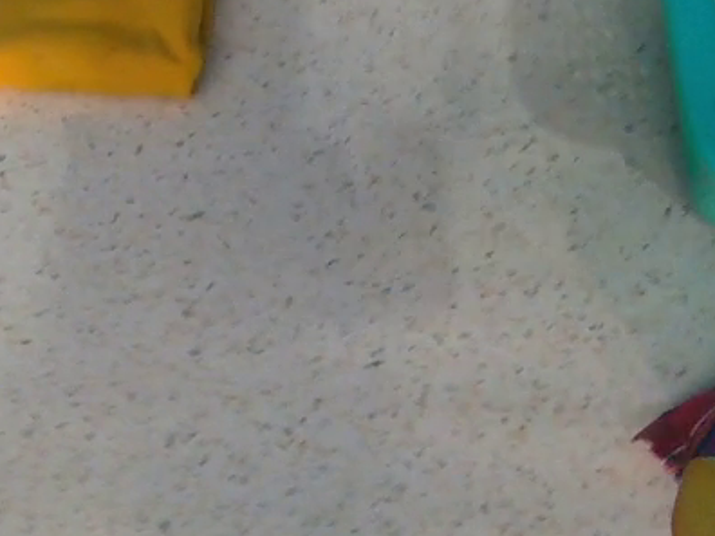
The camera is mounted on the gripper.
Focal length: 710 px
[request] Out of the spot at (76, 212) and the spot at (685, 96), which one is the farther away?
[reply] The spot at (76, 212).
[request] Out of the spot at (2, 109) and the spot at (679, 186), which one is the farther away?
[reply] The spot at (2, 109).
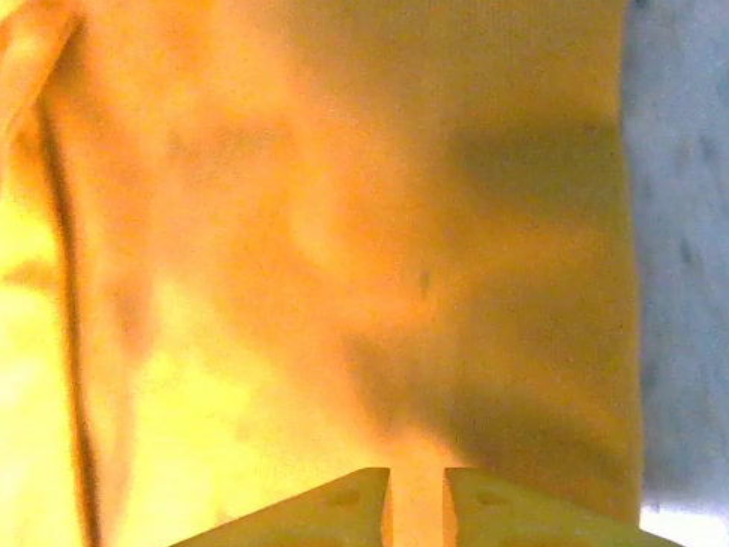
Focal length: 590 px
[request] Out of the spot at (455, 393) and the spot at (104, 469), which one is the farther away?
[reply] The spot at (104, 469).
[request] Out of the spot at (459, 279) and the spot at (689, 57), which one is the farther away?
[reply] The spot at (459, 279).
